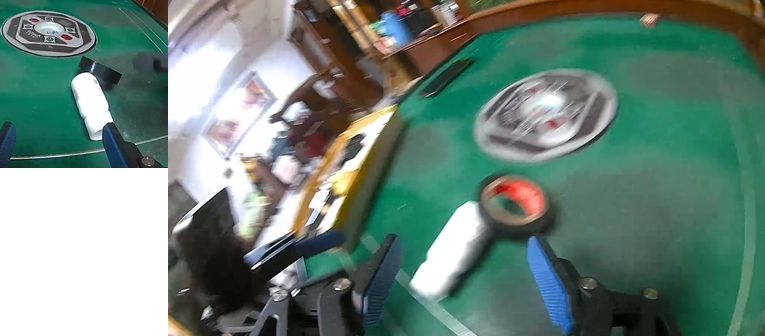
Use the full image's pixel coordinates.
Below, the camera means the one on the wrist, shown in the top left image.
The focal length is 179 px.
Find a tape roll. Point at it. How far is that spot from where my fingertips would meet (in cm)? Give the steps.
Where the fingertips would meet: pixel (58, 125), depth ≈ 13.1 cm
Tape roll: pixel (101, 71), depth ≈ 22.5 cm
Ahead = object depth − fingertip depth = 22.5 − 13.1 = 9.4 cm
Right of the fingertips ≈ 5.4 cm
Down from the fingertips ≈ -4.4 cm
Distance = √(ahead² + right² + down²) = √(9.4² + 5.4² + (-4.4)²) = 11.7 cm
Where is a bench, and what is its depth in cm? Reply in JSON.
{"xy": [3, 87], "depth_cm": 22.7}
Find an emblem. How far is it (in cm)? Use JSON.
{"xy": [48, 33], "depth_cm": 34.6}
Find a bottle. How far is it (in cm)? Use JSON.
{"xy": [92, 106], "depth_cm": 19.0}
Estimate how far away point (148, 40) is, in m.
0.410
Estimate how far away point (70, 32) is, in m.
0.361
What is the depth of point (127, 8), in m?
0.586
